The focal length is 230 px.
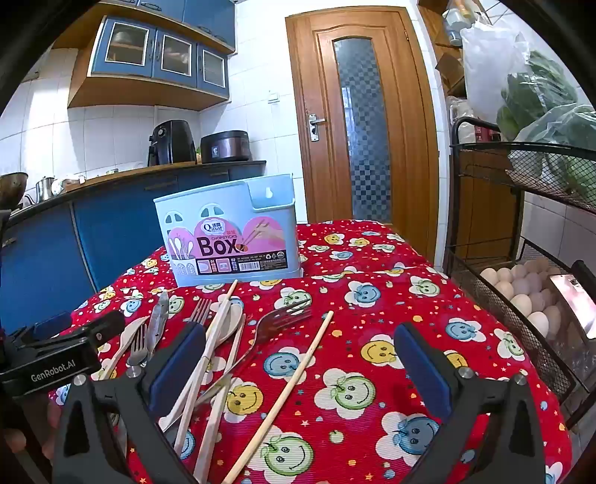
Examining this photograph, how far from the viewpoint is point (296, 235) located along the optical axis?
28.3 centimetres

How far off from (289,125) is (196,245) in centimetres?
135.2

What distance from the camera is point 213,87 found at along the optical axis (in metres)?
1.129

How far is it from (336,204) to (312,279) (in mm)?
1233

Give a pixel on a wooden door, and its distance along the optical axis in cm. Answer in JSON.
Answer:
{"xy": [365, 123], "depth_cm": 117.0}

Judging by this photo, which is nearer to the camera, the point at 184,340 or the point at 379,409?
the point at 184,340

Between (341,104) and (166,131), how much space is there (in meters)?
1.013

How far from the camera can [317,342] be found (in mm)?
177

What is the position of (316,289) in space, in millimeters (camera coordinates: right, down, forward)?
(20, 33, 248)

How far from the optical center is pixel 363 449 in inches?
3.52

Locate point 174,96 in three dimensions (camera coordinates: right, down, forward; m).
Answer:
(-0.765, -1.003, 0.990)

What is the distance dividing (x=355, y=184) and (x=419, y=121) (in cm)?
60.2

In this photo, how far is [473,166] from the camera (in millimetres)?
704

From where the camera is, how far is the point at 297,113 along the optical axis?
125.3 centimetres

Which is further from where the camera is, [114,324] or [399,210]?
[399,210]

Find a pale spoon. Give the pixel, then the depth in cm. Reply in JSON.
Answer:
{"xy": [229, 317], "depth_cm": 21.5}

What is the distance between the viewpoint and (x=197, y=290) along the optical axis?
0.872ft

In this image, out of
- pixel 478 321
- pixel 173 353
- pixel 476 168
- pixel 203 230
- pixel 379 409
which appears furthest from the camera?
pixel 476 168

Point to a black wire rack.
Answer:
(522,298)

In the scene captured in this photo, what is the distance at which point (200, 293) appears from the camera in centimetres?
26.0
